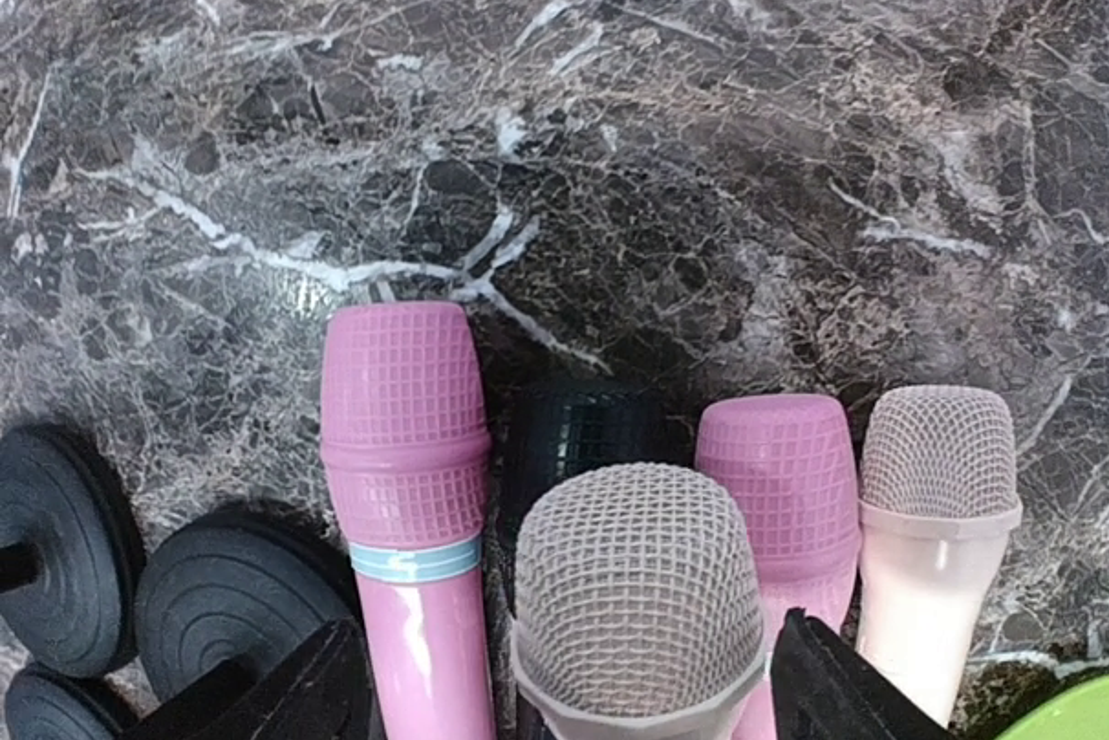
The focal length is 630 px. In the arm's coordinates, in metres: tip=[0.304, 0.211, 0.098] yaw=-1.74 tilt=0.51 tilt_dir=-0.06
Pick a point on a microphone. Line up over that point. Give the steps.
Microphone: at (941, 506)
Where the gripper would land: (574, 635)
Gap right in the image ≈ 0.087 m
Gap up in the image ≈ 0.013 m
Image right, in the arm's axes = (cos(yaw), sin(yaw)) = (cos(-1.74), sin(-1.74)) = (-0.168, -0.986)
Image up, in the arm's axes = (-sin(yaw), cos(yaw)) = (0.986, -0.168)
Move = gap right * image right + gap up * image up = 0.087 * (-0.168, -0.986) + 0.013 * (0.986, -0.168) = (-0.002, -0.088) m
Target = tip + move = (0.304, 0.211) + (-0.002, -0.088) = (0.302, 0.123) m
Length of the move = sqrt((-0.002)^2 + (-0.088)^2) = 0.088 m
Lined up before moving (within 0.02 m)? 0.088 >= 0.02, so no
